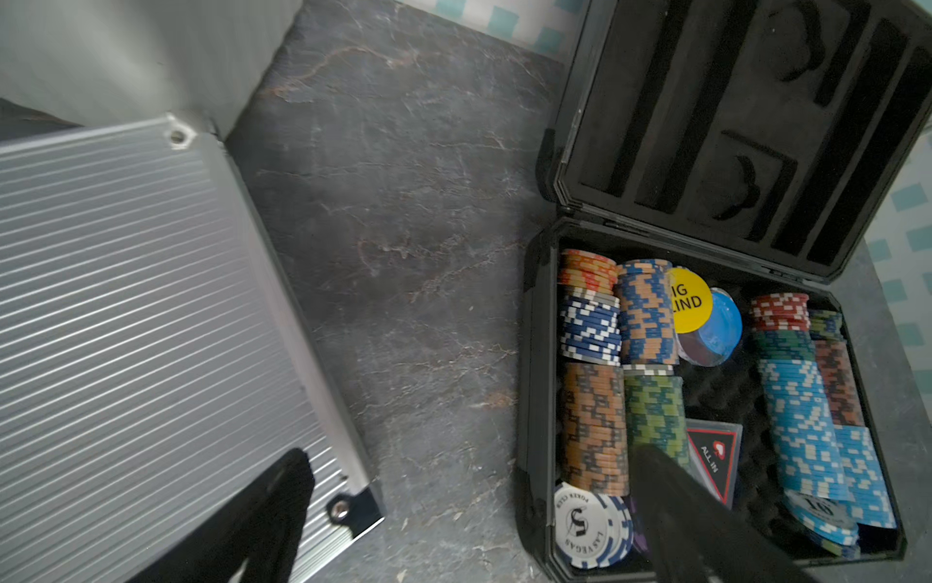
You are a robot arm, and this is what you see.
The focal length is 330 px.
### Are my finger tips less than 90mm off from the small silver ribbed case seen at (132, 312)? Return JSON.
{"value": false}

